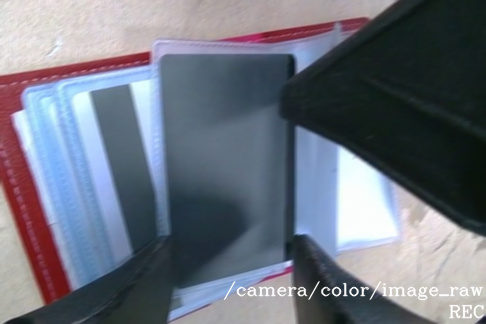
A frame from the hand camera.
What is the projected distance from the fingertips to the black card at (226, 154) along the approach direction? 0.029m
